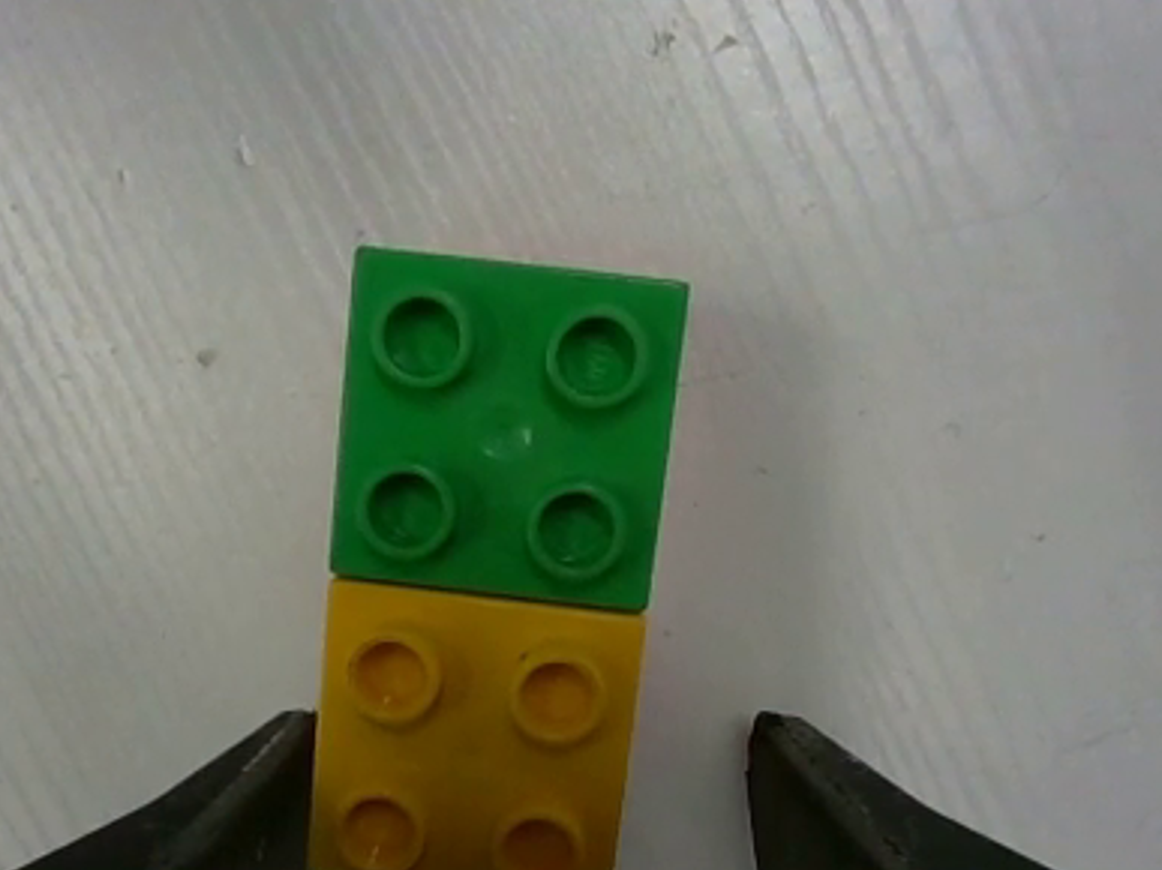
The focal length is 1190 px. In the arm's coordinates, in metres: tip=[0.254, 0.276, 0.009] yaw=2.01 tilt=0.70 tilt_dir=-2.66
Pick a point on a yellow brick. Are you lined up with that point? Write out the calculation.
Yellow brick: pixel (472, 730)
Spot straight below the gripper: (533, 739)
Gap right in the picture ≈ -0.004 m
Gap up in the picture ≈ 0.010 m
Picture right, in the arm's axes = (cos(yaw), sin(yaw)) = (cos(2.01), sin(2.01)) = (-0.425, 0.905)
Picture up, in the arm's axes = (-sin(yaw), cos(yaw)) = (-0.905, -0.425)
Move = gap right × picture right + gap up × picture up = -0.004 × (-0.425, 0.905) + 0.010 × (-0.905, -0.425) = (-0.007, -0.008) m
Target = tip + move = (0.254, 0.276) + (-0.007, -0.008) = (0.247, 0.268) m
Length of the move = √((-0.007)² + (-0.008)²) = 0.011 m
Lined up (within 0.02 m)? 0.011 < 0.02, so yes
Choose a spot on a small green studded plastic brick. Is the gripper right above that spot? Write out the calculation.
Small green studded plastic brick: pixel (505, 385)
Spot straight below the gripper: (533, 739)
Gap right in the picture ≈ 0.000 m
Gap up in the picture ≈ 0.044 m
Picture right, in the arm's axes = (cos(yaw), sin(yaw)) = (cos(2.01), sin(2.01)) = (-0.425, 0.905)
Picture up, in the arm's axes = (-sin(yaw), cos(yaw)) = (-0.905, -0.425)
Move = gap right × picture right + gap up × picture up = 0.000 × (-0.425, 0.905) + 0.044 × (-0.905, -0.425) = (-0.040, -0.019) m
Target = tip + move = (0.254, 0.276) + (-0.040, -0.019) = (0.214, 0.257) m
Length of the move = √((-0.040)² + (-0.019)²) = 0.044 m
Lined up (within 0.02 m)? 0.044 ≥ 0.02, so no
